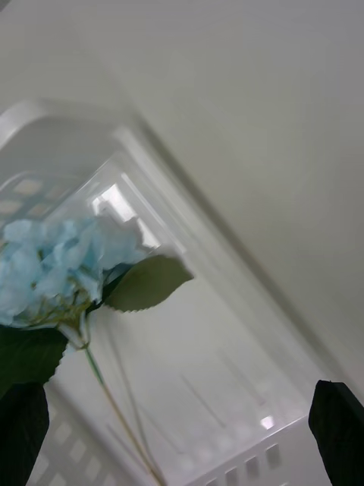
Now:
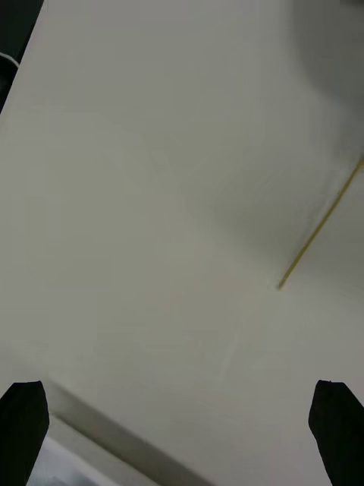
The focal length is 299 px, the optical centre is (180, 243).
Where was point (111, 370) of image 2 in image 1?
[210, 118]
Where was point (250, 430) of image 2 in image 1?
[322, 223]
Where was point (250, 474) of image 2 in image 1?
[301, 266]
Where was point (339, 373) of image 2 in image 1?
out of view
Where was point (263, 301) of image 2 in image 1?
out of view
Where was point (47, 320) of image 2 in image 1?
[163, 42]
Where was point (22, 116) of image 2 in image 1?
out of view
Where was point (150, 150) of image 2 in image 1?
out of view
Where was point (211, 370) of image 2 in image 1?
[314, 150]
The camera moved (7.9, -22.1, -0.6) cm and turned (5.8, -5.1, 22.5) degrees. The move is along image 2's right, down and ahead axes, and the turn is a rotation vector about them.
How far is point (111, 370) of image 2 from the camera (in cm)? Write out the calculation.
Match in image 1: (210, 118)
Lens distortion: small
With the camera's turn undone = (210, 118) rotated by (-5.8, 5.1, -22.5) degrees = (192, 144)
Disparity in y = 144 - 370 = -226 px
Pixels from centre = 144 - 243 = -99 px
Depth = (focal length * move down - pixels from centre * move ahead) / disparity = (299 * (-22.1) - (-99) * (-0.6)) / (-226) = (-6607.9 - 59.4) / (-226) = -6667.3 / (-226) = 29.5 cm
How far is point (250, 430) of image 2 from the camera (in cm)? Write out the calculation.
Match in image 1: (322, 223)
Lens distortion: small
With the camera's turn undone = (322, 223) rotated by (-5.8, 5.1, -22.5) degrees = (340, 192)
Disparity in y = 192 - 430 = -238 px
Pixels from centre = 192 - 243 = -51 px
Depth = (focal length * move down - pixels from centre * move ahead) / disparity = (299 * (-22.1) - (-51) * (-0.6)) / (-238) = (-6607.9 - 30.6) / (-238) = -6638.5 / (-238) = 27.9 cm
